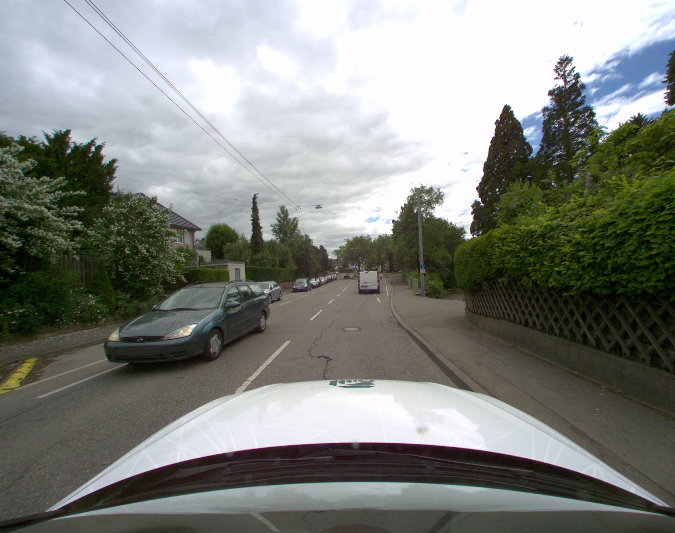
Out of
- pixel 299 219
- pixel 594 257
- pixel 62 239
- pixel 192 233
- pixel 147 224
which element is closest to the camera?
pixel 594 257

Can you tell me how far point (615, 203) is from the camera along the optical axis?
2850mm

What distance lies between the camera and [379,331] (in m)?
7.35

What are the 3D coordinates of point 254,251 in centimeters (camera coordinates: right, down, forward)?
(-1016, -176, 3494)

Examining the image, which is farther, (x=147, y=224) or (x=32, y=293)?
(x=147, y=224)

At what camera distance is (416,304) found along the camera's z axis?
13.3 meters

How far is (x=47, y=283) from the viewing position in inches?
335

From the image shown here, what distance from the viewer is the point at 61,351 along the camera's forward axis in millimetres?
6556

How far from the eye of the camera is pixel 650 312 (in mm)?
2679

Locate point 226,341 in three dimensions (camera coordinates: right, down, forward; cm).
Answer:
(-230, 154, 581)

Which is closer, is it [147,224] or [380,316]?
[380,316]

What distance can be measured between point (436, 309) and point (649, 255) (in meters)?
8.64

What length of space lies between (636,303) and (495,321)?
2.91m

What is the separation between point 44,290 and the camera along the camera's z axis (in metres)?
8.49

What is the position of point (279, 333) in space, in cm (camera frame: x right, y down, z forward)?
(-146, 171, 714)

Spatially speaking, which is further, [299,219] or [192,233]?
[299,219]

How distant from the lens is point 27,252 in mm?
8766

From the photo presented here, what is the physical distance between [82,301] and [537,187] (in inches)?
555

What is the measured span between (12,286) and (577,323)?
1294cm

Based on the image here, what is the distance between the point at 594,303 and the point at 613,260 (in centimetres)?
70

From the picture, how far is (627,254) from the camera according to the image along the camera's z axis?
265cm

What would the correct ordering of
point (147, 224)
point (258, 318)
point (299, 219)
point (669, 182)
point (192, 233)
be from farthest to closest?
point (299, 219) → point (192, 233) → point (147, 224) → point (258, 318) → point (669, 182)

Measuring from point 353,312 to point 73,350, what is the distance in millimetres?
8179
